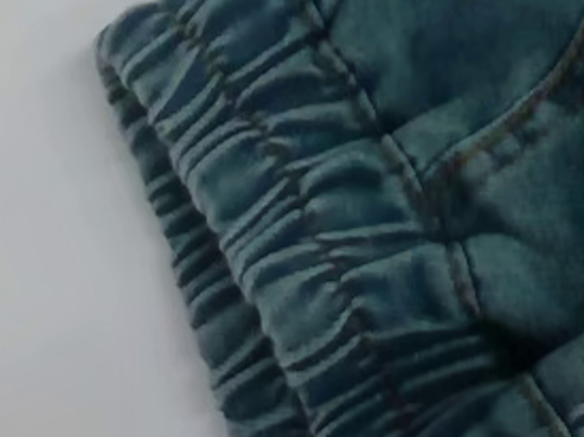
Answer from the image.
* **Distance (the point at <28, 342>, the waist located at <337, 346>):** 2.5in.
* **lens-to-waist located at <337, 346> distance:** 9.4in.
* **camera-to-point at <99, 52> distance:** 10.5in.
